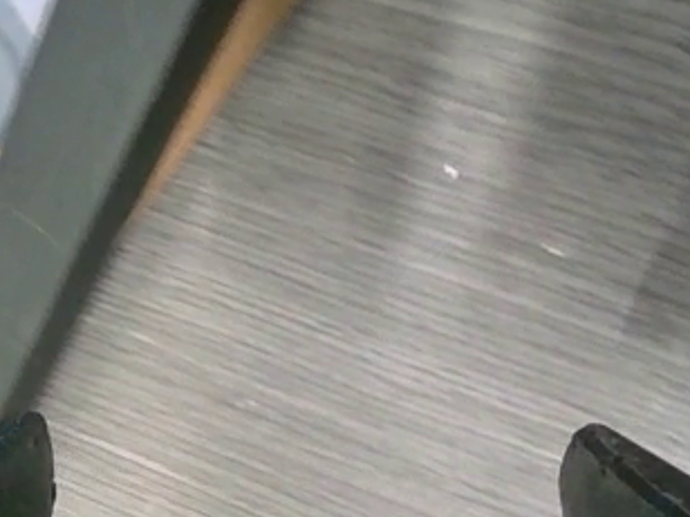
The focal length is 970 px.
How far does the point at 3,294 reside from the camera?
211 millimetres

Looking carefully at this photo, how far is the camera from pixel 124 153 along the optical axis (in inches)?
7.16

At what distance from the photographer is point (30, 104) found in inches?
7.25

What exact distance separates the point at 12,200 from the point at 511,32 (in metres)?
0.11

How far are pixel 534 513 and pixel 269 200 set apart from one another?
8.0cm

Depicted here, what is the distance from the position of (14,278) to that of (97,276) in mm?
22

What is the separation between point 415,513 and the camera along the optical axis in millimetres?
199

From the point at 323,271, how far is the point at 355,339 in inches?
0.58

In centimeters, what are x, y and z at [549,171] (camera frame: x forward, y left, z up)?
(15.5, -3.2, 1.4)

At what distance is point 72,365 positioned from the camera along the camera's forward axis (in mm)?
215

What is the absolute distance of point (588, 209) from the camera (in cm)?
15.5

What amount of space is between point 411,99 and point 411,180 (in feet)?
0.05

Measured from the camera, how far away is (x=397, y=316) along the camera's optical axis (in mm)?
178

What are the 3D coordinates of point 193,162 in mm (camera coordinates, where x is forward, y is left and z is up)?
(178, 28, 17)

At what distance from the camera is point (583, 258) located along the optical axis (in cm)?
15.9

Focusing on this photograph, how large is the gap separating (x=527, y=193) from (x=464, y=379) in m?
0.04

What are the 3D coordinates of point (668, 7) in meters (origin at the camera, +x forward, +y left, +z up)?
(0.137, -0.045, 0.035)

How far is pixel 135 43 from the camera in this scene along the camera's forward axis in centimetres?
17.0
